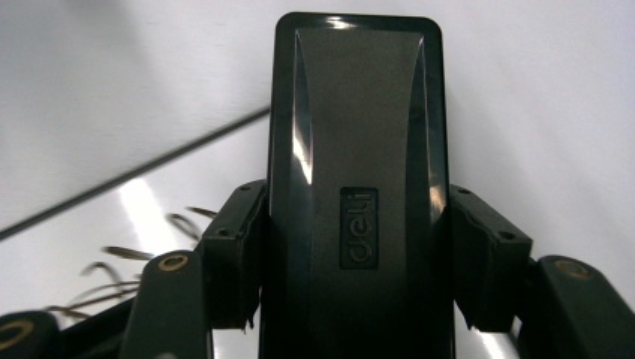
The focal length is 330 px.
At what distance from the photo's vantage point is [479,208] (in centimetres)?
7.5

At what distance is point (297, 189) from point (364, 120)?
2.4 cm

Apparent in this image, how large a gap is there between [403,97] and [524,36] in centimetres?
9.2

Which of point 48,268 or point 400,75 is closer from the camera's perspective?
point 400,75

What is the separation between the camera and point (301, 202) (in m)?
0.08

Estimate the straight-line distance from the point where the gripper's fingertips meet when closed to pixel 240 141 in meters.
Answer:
0.04

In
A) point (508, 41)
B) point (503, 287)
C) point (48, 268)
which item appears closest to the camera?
point (503, 287)

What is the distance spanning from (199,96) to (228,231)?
7.7 cm

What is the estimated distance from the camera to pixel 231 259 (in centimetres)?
6.1

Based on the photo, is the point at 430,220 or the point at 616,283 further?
the point at 616,283

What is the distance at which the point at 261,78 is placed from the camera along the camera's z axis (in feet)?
0.41

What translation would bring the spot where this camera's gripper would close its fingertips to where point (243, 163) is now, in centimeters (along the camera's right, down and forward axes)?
(-3.5, -1.2, 0.4)

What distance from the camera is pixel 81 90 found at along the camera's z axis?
12.2 centimetres

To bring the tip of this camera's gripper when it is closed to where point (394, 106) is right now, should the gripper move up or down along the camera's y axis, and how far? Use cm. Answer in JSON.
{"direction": "up", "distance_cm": 2.4}

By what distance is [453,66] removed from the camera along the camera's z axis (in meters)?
0.13

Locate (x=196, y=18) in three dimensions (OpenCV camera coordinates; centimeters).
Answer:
(-4.8, -6.4, 12.9)

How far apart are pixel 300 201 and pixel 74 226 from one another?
0.09m

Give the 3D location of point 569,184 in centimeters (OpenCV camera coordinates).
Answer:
(9.7, 0.2, 12.3)

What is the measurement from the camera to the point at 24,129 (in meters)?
0.12

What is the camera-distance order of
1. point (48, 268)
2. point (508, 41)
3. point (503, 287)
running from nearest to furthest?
point (503, 287)
point (48, 268)
point (508, 41)

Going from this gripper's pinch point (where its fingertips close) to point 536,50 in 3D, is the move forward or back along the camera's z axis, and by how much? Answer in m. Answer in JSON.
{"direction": "forward", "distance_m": 0.021}

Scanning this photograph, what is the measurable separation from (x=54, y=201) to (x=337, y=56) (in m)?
0.11

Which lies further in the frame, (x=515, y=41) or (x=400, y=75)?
(x=515, y=41)

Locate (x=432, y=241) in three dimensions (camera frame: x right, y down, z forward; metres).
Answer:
(0.027, 0.015, 0.076)

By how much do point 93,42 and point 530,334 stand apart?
6.47 inches

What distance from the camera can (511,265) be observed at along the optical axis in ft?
0.20

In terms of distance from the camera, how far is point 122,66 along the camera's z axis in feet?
0.41
